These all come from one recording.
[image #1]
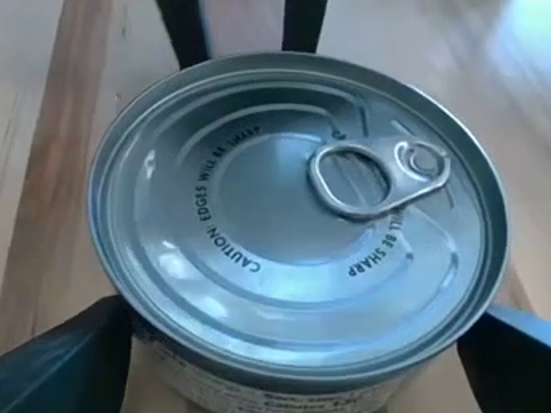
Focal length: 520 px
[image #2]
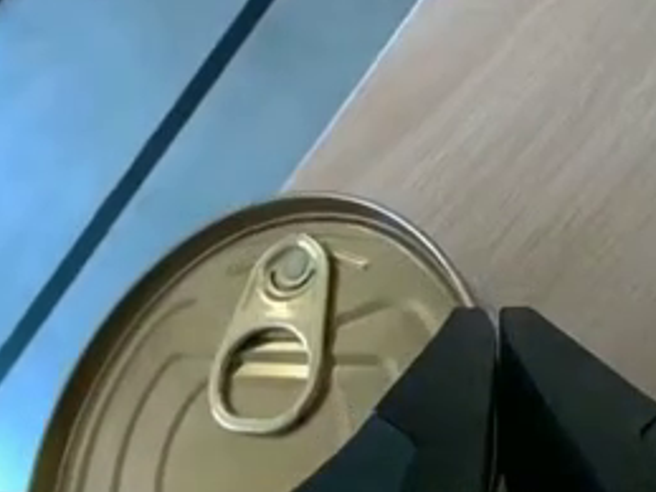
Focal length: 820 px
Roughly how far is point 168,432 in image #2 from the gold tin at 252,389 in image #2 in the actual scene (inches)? I get 0.7 inches.
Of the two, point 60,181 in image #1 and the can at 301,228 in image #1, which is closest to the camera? It looks like the can at 301,228 in image #1 is nearer.
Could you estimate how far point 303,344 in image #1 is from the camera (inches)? Estimated at 3.3 inches.
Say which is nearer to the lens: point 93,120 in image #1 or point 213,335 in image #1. Point 213,335 in image #1 is closest.
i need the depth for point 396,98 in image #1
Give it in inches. Depth: 4.7 inches.
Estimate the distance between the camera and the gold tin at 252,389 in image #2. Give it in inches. About 5.2 inches.
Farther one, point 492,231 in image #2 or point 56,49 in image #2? Point 56,49 in image #2 is further.
